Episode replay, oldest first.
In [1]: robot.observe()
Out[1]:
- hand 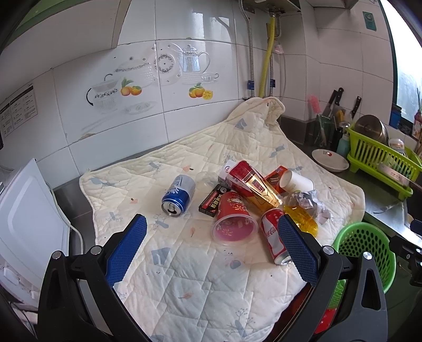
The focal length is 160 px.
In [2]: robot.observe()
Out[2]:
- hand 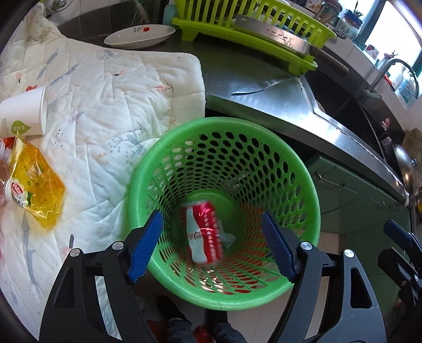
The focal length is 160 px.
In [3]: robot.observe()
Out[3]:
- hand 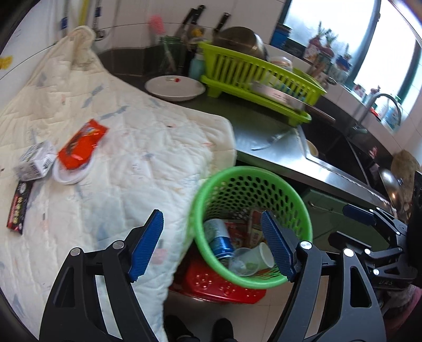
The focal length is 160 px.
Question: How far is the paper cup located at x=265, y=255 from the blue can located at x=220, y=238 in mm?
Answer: 118

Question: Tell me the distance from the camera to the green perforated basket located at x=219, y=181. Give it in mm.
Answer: 352

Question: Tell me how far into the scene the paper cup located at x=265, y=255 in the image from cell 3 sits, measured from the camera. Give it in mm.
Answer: 333

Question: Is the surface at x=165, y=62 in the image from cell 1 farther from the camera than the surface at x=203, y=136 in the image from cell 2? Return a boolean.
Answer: true

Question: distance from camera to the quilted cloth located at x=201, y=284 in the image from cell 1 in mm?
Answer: 246

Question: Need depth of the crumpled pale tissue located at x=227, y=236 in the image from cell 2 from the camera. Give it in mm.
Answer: 371

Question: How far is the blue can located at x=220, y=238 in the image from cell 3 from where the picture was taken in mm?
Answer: 347

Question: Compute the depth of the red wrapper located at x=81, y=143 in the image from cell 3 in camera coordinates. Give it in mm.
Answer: 209

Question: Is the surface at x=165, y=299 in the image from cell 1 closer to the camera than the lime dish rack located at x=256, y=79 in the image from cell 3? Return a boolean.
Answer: true

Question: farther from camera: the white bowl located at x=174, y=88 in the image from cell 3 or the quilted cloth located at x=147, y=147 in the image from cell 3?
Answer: white bowl

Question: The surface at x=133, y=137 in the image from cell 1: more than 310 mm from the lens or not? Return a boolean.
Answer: true

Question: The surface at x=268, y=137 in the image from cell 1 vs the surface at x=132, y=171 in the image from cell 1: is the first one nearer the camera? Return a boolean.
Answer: false

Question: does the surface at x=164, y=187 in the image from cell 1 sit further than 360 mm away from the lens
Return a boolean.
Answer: true

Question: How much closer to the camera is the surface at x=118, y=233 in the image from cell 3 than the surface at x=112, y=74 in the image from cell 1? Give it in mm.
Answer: 145

